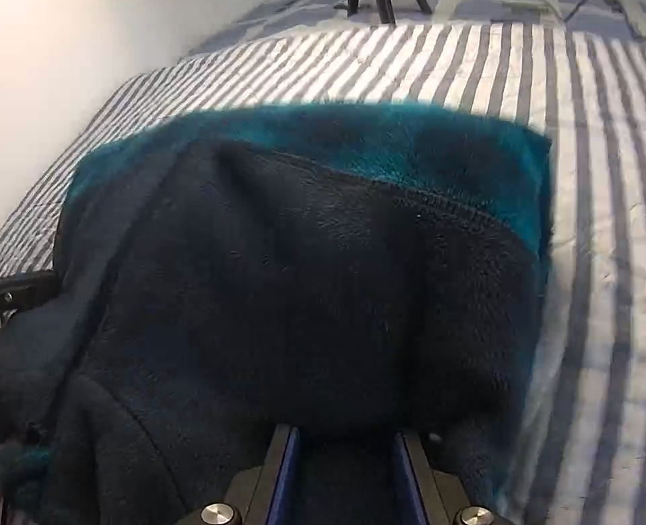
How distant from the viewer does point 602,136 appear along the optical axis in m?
0.239

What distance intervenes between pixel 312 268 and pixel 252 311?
23 millimetres

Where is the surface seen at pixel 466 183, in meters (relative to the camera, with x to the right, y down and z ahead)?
(0.047, -0.027, 0.132)

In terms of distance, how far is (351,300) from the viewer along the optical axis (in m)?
0.117

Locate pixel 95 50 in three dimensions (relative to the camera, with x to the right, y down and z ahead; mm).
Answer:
(-351, -345, 521)

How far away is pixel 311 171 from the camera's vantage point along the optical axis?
5.45 inches

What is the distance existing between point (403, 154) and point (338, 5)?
583mm

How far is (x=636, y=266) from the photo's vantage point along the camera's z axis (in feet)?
0.559

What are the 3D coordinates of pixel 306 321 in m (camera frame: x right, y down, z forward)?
(-0.005, 0.017, 0.120)

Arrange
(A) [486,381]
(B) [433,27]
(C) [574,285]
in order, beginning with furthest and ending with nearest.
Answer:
(B) [433,27], (C) [574,285], (A) [486,381]

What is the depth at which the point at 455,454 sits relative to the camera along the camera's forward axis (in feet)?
0.310

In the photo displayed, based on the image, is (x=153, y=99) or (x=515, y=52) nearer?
(x=515, y=52)

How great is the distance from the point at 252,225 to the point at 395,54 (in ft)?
1.102

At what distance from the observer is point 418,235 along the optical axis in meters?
0.118

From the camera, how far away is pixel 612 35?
14.17 inches

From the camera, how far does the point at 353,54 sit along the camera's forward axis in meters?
0.414

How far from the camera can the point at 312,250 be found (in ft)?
0.410

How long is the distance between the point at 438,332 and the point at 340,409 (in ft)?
0.113

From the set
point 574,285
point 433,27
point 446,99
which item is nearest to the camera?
point 574,285

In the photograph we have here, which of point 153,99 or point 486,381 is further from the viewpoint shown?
point 153,99

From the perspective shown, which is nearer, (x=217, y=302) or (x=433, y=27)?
(x=217, y=302)

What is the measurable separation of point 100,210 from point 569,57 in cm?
41.0

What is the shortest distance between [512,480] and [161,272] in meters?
0.153
